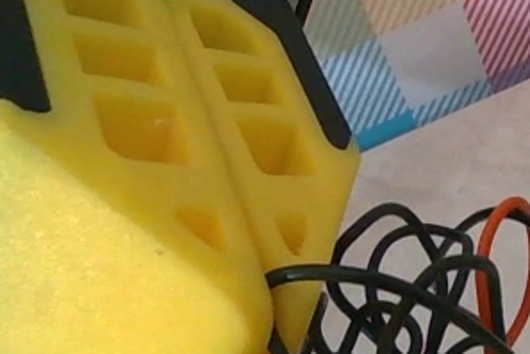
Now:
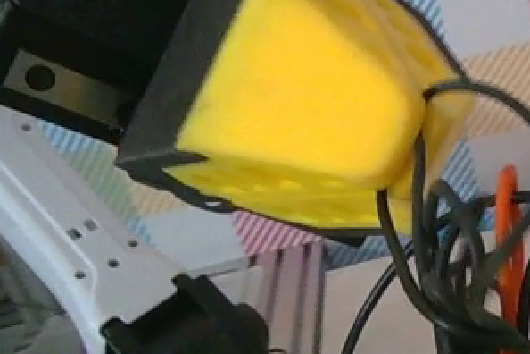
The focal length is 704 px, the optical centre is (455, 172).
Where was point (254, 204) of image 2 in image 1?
moved
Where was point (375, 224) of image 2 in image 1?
moved
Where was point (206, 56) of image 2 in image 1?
moved
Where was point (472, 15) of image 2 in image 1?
out of view
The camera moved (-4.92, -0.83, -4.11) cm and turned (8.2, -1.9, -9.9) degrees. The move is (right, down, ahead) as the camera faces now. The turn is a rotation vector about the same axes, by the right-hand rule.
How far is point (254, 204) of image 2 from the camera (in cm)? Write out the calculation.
In image 1: it moved, so can't triangulate
Depth ≈ 12.9 cm
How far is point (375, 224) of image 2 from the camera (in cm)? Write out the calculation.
In image 1: it moved, so can't triangulate
Depth ≈ 12.2 cm
